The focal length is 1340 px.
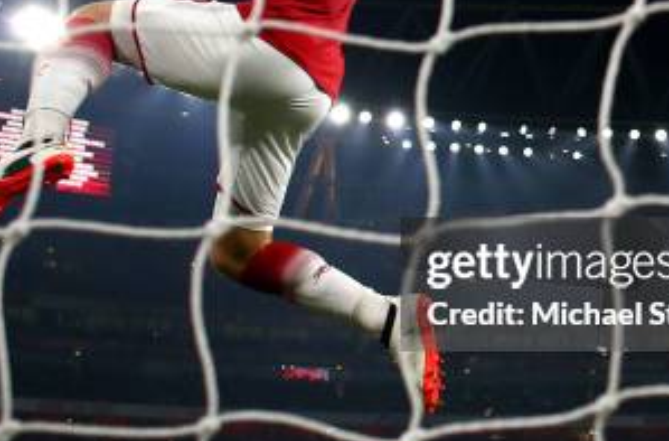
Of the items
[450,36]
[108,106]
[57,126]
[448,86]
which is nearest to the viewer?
[450,36]

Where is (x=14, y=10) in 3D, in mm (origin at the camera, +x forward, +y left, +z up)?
(22509, 5473, 3591)

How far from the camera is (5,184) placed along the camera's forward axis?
3.35 metres

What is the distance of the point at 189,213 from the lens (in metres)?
32.2

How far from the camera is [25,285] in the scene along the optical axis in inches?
1245

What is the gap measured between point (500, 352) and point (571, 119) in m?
10.4

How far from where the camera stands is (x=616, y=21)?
2.74 m

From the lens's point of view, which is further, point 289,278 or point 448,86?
point 448,86

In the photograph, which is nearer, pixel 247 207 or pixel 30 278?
pixel 247 207

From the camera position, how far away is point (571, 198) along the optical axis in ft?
96.5

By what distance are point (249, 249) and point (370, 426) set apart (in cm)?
3019

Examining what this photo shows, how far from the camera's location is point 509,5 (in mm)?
20884

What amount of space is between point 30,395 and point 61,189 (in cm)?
676

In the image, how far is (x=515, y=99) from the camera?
958 inches

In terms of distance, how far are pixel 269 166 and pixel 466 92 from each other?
65.7ft

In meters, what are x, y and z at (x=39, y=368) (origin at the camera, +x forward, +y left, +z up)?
(31.46, 6.94, -3.47)

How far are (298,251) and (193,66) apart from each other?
70cm

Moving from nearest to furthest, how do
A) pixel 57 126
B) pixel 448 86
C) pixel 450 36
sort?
pixel 450 36 → pixel 57 126 → pixel 448 86

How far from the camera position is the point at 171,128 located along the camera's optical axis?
31.5 metres

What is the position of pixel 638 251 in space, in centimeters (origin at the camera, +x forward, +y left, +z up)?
(2421, -542, -55)

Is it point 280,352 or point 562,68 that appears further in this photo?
point 280,352

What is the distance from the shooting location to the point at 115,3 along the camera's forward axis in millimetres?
3530

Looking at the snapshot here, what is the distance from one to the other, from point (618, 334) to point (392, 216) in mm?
29443
